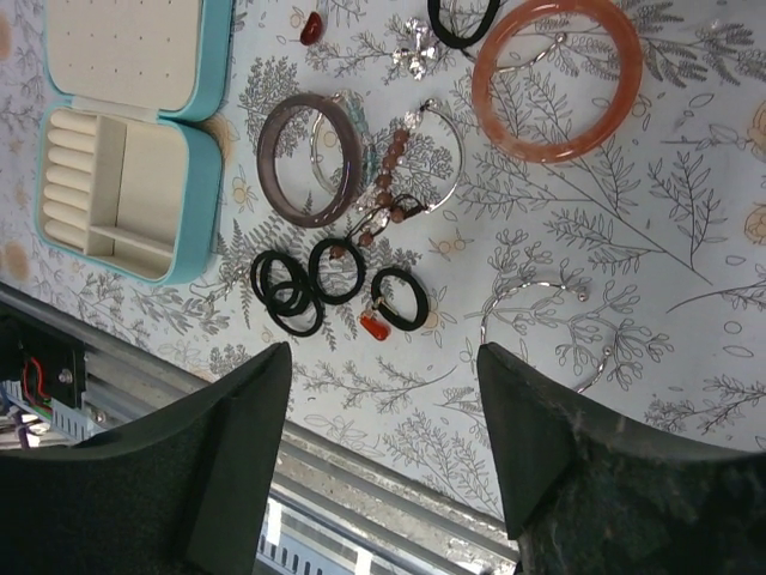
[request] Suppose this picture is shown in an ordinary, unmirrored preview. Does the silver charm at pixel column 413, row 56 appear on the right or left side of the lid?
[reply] right
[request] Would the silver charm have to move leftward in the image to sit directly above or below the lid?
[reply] yes
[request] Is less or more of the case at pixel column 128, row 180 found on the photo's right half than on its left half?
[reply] less
